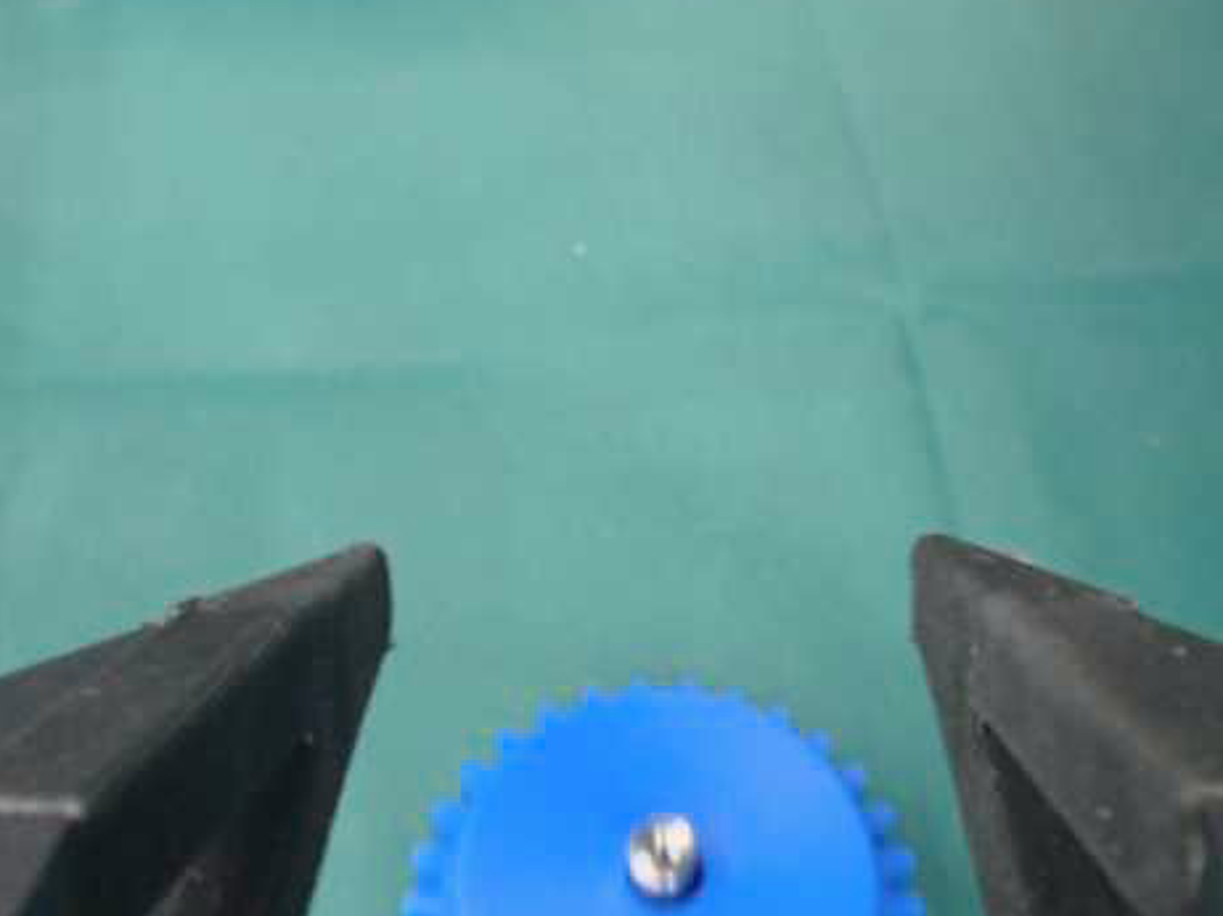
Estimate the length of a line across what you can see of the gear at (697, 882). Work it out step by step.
Real span ≈ 8.5 cm
Endpoints: (414, 882), (911, 882)
Span in pixels = 911 - 414 = 497 px
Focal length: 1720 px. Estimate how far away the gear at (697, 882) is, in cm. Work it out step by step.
Distance from the camera = focal length * real span / span in pixels = 1720 * 8.5 / 497 = 29.4 cm
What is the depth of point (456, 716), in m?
0.353
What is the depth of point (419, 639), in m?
0.362
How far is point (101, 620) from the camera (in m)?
0.363
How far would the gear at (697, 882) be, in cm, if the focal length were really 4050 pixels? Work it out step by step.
Distance from the camera = focal length * real span / span in pixels = 4050 * 8.5 / 497 = 69.3 cm
